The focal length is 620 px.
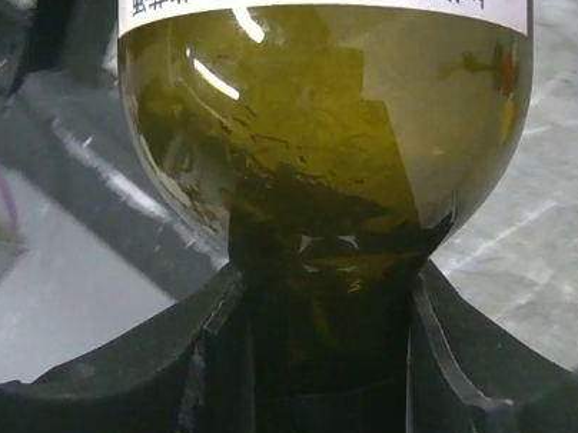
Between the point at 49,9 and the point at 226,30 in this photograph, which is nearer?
the point at 226,30

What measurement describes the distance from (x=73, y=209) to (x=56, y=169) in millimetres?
34

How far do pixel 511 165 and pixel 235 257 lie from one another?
257mm

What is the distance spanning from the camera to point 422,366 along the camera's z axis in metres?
0.091

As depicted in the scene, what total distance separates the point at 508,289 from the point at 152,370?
303mm

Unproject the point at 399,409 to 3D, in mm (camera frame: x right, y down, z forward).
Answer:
(20, 35, 112)

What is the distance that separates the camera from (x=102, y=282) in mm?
501

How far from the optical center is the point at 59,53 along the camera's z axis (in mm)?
159

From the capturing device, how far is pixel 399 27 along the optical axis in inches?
3.29

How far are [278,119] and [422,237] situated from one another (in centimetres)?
3.2

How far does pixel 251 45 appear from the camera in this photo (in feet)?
0.281

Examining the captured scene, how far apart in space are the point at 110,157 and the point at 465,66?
41.7 cm

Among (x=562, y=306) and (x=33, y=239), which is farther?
(x=33, y=239)

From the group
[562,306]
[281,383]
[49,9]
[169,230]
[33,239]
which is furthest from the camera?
[33,239]

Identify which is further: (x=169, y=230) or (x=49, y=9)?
(x=169, y=230)

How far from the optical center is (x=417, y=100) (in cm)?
8.6

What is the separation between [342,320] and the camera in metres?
0.106

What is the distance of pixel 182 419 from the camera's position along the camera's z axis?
0.079 meters

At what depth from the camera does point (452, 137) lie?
8.9cm

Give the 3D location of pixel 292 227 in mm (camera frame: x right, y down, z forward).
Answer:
(1, 2, 97)

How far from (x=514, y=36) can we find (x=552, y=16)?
0.246 m

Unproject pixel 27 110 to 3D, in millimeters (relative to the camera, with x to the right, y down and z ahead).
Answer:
(-204, -84, 509)

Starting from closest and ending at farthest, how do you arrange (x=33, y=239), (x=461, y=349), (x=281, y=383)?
(x=461, y=349)
(x=281, y=383)
(x=33, y=239)
